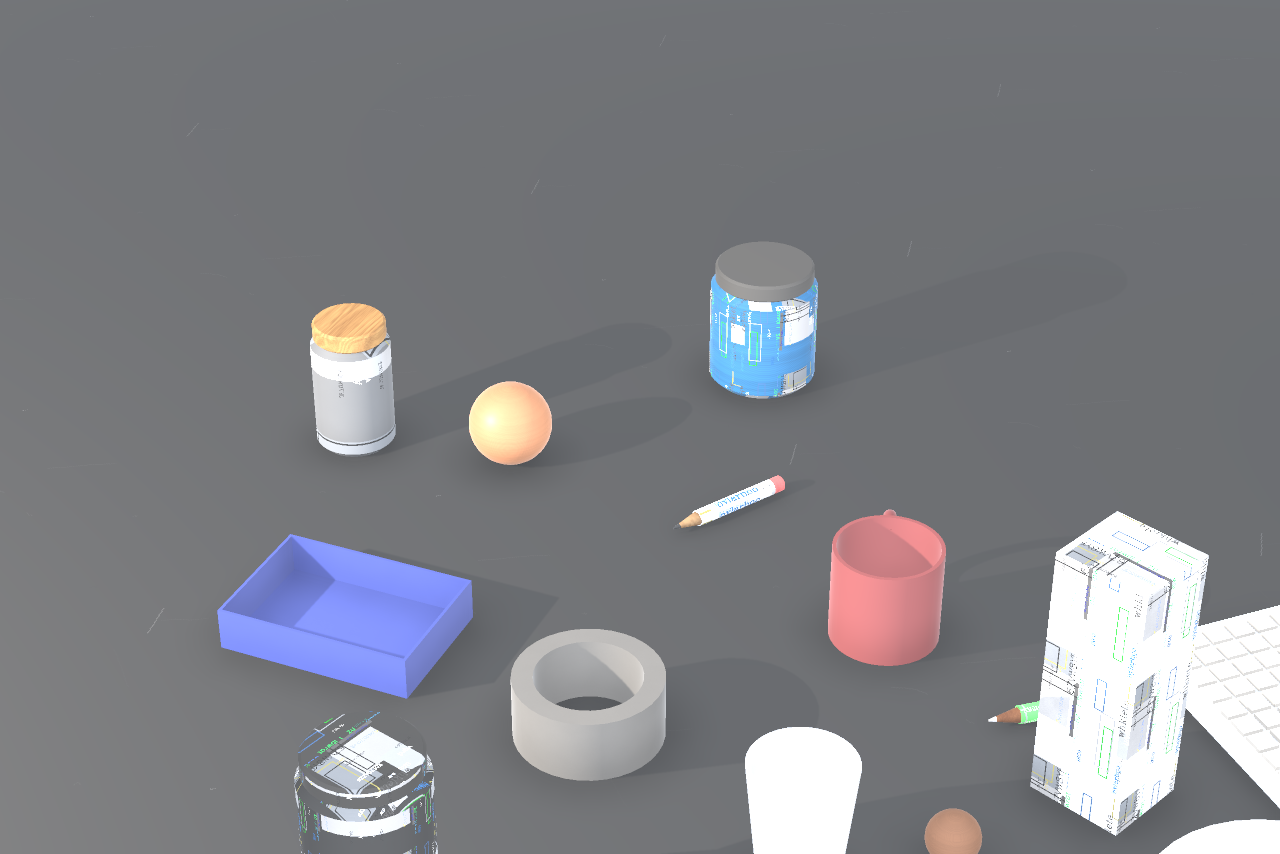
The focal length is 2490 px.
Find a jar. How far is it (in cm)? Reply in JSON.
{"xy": [365, 787], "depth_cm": 144.4}
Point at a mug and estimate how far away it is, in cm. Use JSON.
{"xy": [884, 604], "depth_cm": 174.9}
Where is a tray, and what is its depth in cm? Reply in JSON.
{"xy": [346, 615], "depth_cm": 182.2}
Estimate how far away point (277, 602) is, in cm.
183.6
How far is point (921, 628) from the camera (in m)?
1.77
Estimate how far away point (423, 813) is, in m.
1.47
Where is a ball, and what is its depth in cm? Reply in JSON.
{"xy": [953, 833], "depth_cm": 157.9}
